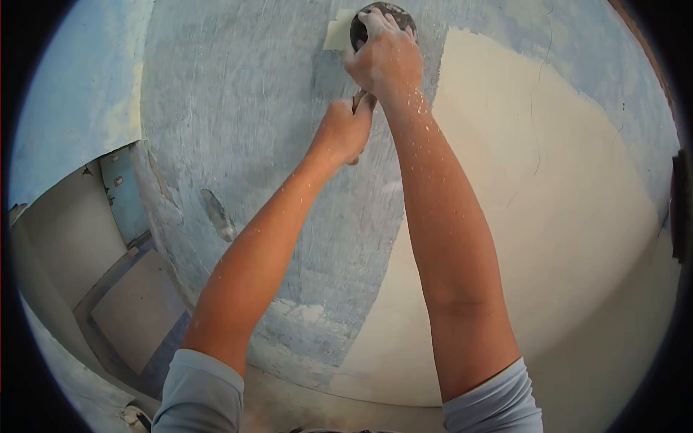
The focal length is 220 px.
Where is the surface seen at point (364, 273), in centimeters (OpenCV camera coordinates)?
(4.0, 17.4, 56.8)

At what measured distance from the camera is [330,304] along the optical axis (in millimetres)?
678

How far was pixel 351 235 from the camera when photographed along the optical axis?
517mm

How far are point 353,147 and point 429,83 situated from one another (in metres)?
0.21

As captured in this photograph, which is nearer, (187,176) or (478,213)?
(478,213)

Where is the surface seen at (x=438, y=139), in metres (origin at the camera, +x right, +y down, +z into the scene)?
(0.098, -0.075, 0.222)

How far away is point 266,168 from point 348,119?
290 mm

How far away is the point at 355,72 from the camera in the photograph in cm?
24.3

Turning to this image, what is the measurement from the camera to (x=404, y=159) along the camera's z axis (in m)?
0.24

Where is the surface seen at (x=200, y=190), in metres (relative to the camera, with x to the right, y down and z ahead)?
(-0.458, -0.051, 0.574)

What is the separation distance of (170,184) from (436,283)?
0.84 metres

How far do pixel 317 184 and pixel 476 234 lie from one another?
17.5cm

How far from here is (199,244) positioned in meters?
0.71

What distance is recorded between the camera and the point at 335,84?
36.4 cm

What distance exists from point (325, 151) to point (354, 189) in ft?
0.70

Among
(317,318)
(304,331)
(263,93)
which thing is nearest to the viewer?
(263,93)

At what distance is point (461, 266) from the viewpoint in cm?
18.4

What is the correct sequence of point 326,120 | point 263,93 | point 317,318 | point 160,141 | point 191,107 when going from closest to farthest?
1. point 326,120
2. point 263,93
3. point 191,107
4. point 160,141
5. point 317,318

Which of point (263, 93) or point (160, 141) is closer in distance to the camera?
point (263, 93)

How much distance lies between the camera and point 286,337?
89.7 centimetres

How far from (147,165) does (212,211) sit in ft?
1.35

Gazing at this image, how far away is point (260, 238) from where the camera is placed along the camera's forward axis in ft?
0.71
